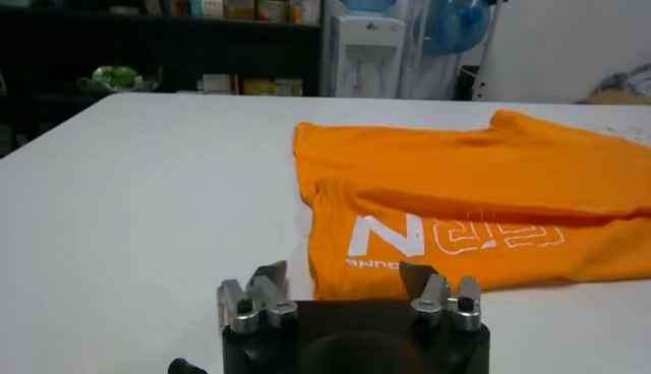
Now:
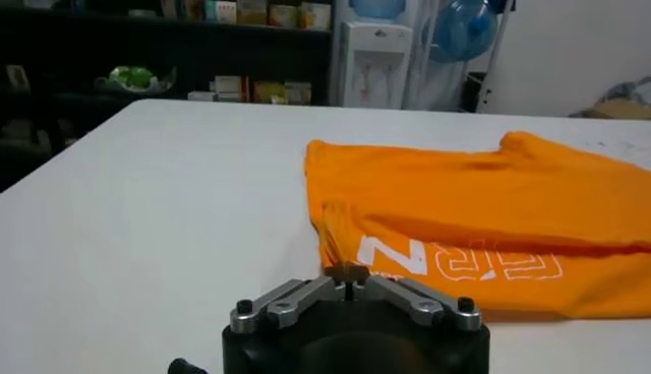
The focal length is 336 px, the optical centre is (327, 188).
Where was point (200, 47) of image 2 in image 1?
[187, 45]
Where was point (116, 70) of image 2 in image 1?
[99, 70]
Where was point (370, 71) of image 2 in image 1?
[363, 65]
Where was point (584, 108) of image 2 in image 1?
[578, 99]
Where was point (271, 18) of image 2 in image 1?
[258, 13]
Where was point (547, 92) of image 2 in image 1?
[541, 85]
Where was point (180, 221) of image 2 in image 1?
[152, 220]
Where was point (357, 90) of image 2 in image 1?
[349, 86]
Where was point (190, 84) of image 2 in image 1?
[178, 84]
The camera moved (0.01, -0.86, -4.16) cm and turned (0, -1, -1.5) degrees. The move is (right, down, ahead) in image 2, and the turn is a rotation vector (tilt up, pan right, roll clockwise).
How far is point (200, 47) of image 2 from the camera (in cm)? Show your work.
Match in image 1: (187, 45)
Lens distortion: small
With the camera's turn undone = (187, 45) rotated by (0, 1, 1.5) degrees = (198, 42)
Shift in y = 42 − 47 = -5 px, too small to triangulate
Depth by eye ≈ 177.4 cm
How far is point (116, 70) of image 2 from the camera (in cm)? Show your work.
Match in image 1: (99, 70)
Lens distortion: small
With the camera's turn undone = (99, 70) rotated by (0, 1, 1.5) degrees = (111, 66)
Shift in x = 111 − 116 = -5 px, too small to triangulate
Depth by eye ≈ 160.8 cm
